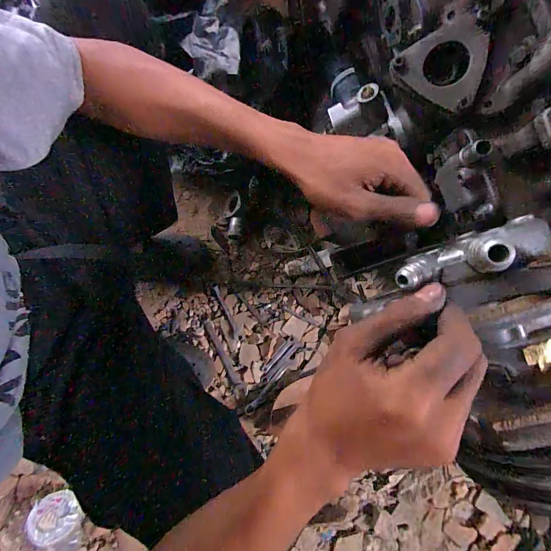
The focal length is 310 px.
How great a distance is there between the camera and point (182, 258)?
2.353ft

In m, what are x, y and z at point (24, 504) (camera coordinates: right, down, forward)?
(-0.482, 0.440, 0.598)

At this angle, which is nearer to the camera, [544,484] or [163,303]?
[544,484]

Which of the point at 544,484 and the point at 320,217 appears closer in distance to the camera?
the point at 544,484

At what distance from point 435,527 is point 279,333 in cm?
49.8

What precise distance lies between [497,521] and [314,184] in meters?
0.79

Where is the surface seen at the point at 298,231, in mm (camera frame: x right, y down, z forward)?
(55, -105, 741)

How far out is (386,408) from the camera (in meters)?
0.15

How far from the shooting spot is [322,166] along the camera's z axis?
0.818 feet

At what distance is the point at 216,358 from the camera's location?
0.70m

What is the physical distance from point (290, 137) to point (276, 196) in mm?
474

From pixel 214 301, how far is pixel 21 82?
0.53 m

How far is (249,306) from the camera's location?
0.73 m

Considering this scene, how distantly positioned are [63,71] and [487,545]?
988mm

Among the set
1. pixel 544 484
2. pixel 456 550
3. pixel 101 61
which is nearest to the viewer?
pixel 544 484

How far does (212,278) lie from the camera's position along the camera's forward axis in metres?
0.73

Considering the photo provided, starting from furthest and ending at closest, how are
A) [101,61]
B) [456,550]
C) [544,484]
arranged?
[456,550], [101,61], [544,484]

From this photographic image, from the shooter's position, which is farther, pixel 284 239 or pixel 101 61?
pixel 284 239

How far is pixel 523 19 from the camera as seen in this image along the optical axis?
11.66 inches

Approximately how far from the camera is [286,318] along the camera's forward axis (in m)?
0.72

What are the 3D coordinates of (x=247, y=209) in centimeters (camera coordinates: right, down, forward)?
(-6.7, -15.6, 73.5)

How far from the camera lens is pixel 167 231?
738 mm

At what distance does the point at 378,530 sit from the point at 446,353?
0.66 meters
